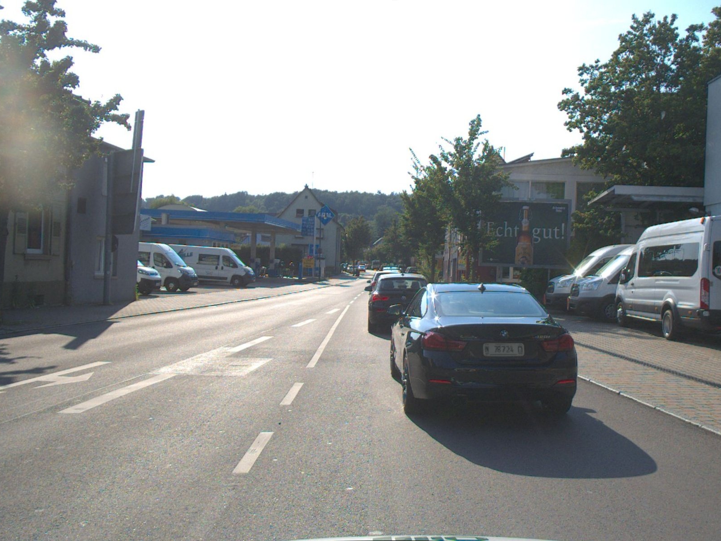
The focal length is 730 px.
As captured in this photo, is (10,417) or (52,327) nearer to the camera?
(10,417)

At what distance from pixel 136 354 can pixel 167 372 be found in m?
2.61

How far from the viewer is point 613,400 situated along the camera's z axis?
877 centimetres

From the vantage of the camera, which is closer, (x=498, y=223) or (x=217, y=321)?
(x=217, y=321)

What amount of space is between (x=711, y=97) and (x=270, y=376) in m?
22.7

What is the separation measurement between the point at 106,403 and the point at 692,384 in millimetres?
7559

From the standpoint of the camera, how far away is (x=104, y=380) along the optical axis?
33.8 feet

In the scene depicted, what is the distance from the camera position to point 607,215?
30.8 meters

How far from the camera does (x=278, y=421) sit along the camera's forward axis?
750 cm

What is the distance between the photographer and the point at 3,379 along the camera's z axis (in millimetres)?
10439

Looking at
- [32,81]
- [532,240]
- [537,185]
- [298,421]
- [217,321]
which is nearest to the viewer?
[298,421]

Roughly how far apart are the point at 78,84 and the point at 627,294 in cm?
1538

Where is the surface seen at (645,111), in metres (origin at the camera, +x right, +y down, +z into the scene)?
(11.84, -6.31, 29.78)

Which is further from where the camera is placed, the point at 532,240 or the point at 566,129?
the point at 566,129

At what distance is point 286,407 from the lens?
8263 millimetres

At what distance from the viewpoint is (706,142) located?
26.8 meters

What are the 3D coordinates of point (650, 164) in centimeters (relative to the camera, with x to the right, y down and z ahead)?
(1189, -411, 2926)

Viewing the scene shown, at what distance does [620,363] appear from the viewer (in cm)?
1190

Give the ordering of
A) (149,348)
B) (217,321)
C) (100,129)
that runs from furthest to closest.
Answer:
(217,321) > (100,129) > (149,348)

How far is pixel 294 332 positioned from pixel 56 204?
430 inches

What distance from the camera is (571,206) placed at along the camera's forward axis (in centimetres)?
3654

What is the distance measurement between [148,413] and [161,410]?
0.25m

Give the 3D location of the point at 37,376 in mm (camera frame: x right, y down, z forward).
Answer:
(-4704, 1465, 10823)
